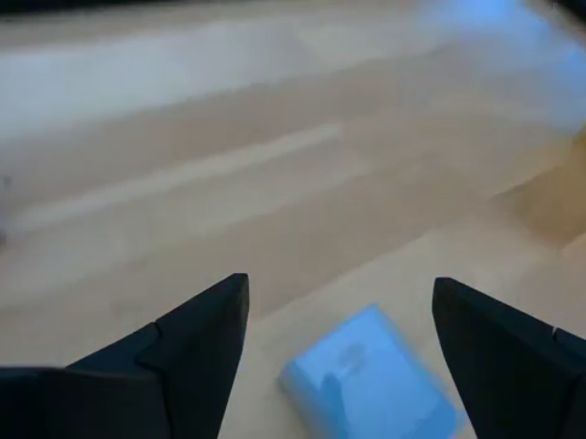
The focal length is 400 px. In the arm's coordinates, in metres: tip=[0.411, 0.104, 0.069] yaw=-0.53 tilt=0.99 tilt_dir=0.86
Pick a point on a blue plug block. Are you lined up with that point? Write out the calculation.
Blue plug block: pixel (366, 381)
Spot straight below the gripper: (282, 365)
Gap right in the image ≈ 0.026 m
Gap up in the image ≈ -0.011 m
Image right, in the arm's axes = (cos(yaw), sin(yaw)) = (cos(-0.53), sin(-0.53)) = (0.863, -0.506)
Image up, in the arm's axes = (-sin(yaw), cos(yaw)) = (0.506, 0.863)
Move = gap right × image right + gap up × image up = 0.026 × (0.863, -0.506) + (-0.011) × (0.506, 0.863) = (0.017, -0.023) m
New position = tip + move = (0.411, 0.104) + (0.017, -0.023) = (0.428, 0.081) m
Distance to move = √(0.017² + (-0.023)²) = 0.029 m
Lined up (within 0.02 m)? 0.029 ≥ 0.02, so no
